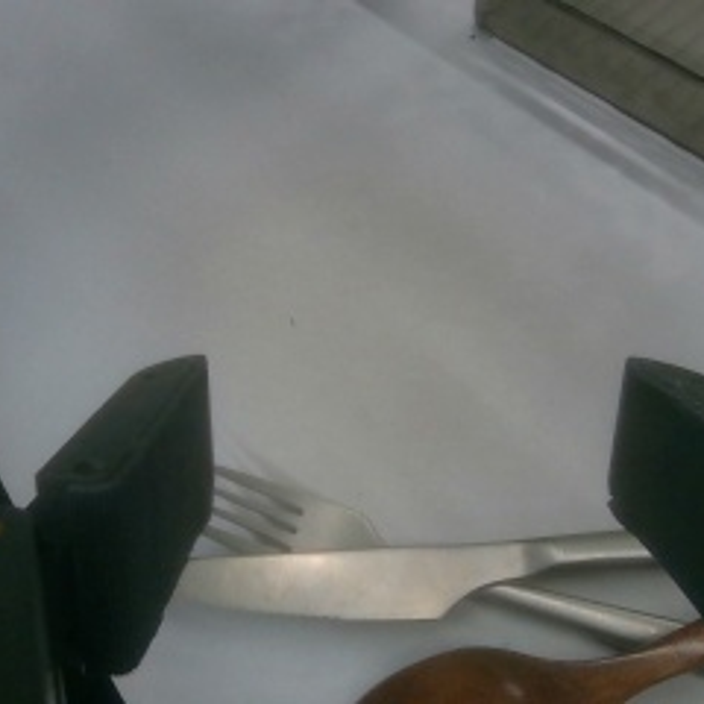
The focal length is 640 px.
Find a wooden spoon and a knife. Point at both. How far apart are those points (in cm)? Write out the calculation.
Wooden spoon: at (470, 676), depth: about 15.7 cm
Knife: at (388, 582), depth: about 17.7 cm
Gap across the image: about 2.5 cm
Depth gap = 17.7 - 15.7 = 2.0 cm
Distance = sqrt(gap across the image^2 + depth gap^2) = sqrt(2.5^2 + 2.0^2) = 3.2 cm
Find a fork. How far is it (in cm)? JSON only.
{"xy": [283, 520], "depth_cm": 19.2}
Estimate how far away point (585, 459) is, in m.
0.195
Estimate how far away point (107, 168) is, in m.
0.275
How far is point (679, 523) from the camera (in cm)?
8.5
